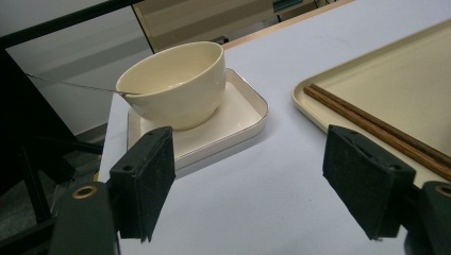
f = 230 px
* **the cream bowl real width:** 0.10 metres
* **depth to the tray at column 235, row 123:** 0.25 metres
